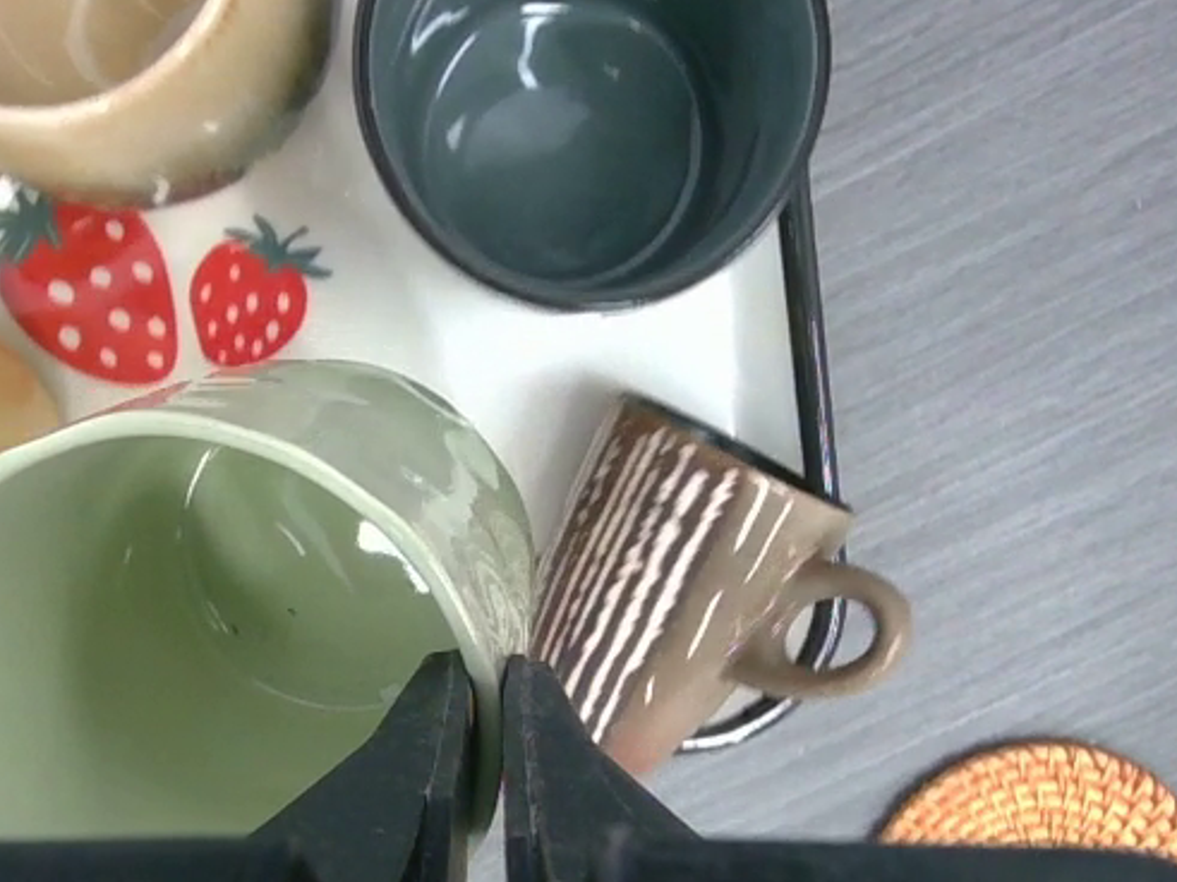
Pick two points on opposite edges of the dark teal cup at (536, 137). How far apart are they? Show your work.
True size ≈ 8.5 cm
Edge pixels: (365, 137), (813, 137)
Apparent size = 813 − 365 = 448 px
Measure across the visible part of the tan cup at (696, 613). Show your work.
True size ≈ 7.9 cm
Edge pixels: (561, 526), (827, 697)
Apparent size = √((827 − 561)² + (697 − 526)²) = 316 px
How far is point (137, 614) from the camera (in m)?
0.19
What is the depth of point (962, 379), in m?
0.29
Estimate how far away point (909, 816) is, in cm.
30.8
